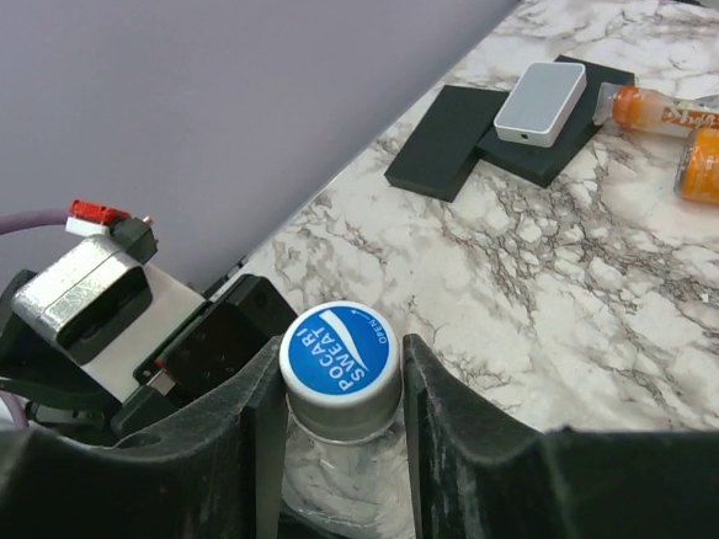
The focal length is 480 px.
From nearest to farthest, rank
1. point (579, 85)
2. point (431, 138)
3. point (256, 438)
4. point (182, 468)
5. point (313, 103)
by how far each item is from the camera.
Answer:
point (182, 468) → point (256, 438) → point (579, 85) → point (431, 138) → point (313, 103)

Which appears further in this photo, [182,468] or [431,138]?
[431,138]

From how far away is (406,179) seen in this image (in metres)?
0.613

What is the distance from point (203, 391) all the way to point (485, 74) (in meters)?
0.613

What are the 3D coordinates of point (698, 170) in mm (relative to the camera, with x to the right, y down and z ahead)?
(297, -87, 414)

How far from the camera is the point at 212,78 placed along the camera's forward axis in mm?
596

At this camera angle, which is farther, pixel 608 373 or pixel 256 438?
pixel 608 373

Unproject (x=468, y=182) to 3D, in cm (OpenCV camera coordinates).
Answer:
(13.4, -10.7, 59.5)

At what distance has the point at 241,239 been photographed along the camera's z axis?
0.747 m

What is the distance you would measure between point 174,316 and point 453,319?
34.4 centimetres

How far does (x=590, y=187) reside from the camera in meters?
0.514

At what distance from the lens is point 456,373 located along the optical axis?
0.482 meters

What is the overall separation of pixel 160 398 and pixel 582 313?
38.9cm

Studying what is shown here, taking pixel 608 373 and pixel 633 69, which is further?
pixel 633 69

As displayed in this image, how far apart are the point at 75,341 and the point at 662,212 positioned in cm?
49.9

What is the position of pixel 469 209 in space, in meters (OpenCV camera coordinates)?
(0.131, -0.071, 0.574)

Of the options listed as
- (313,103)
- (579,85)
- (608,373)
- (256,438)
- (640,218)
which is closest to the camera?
(256,438)

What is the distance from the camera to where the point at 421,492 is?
10.0cm

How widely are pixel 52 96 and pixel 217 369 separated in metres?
0.455

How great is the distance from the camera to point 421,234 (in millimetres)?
589

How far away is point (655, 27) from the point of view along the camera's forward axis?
57.9 centimetres

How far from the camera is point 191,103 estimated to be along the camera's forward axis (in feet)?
1.965

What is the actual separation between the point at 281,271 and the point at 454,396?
594mm
